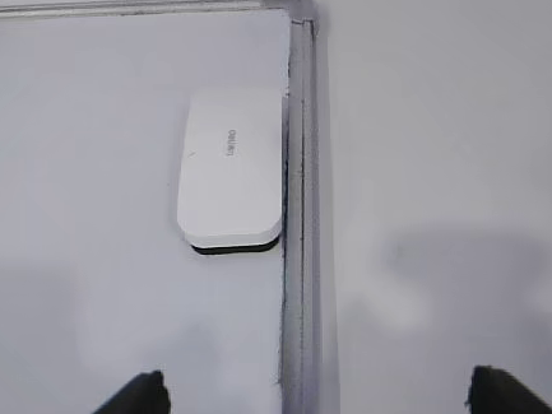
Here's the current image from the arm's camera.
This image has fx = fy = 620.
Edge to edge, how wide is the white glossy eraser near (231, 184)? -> roughly 6.4 cm
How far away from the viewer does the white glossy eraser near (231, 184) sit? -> roughly 38.6 cm
